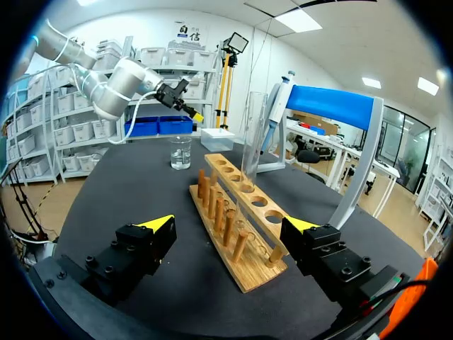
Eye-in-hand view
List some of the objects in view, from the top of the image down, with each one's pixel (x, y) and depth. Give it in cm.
white storage bin: [148, 56]; 116.7 cm
white storage bin: [175, 57]; 133.8 cm
white storage bin: [202, 59]; 147.6 cm
cardboard box: [310, 119]; 280.4 cm
blue plastic bin: [168, 125]; 158.3 cm
blue plastic bin: [146, 126]; 148.5 cm
white storage bin: [214, 139]; 56.1 cm
glass beaker: [180, 146]; 38.5 cm
black chair: [308, 156]; 143.0 cm
wooden test tube rack: [250, 261]; 16.6 cm

